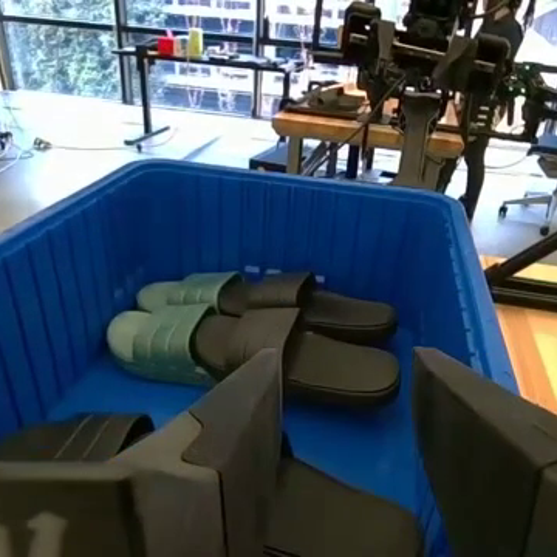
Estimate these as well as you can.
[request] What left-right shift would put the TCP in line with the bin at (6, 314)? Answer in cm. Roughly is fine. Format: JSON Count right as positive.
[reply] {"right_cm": -28}
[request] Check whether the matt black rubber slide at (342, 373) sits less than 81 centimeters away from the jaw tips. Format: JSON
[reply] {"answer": true}
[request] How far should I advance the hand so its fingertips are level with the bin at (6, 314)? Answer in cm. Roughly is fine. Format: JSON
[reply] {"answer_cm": 32}
